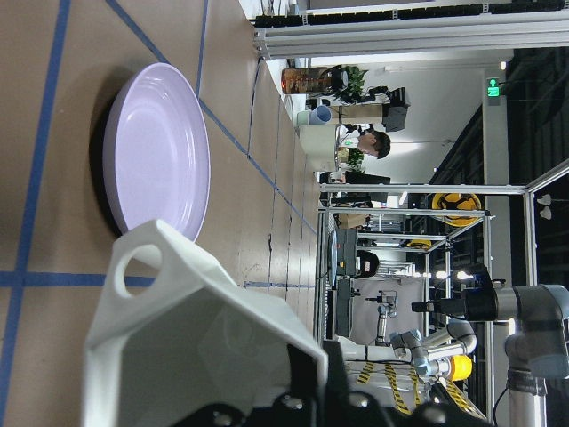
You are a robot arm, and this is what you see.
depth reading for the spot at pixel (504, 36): 71.5 cm
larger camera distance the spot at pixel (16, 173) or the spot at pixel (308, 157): the spot at pixel (308, 157)
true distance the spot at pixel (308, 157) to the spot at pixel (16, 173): 139.8 cm
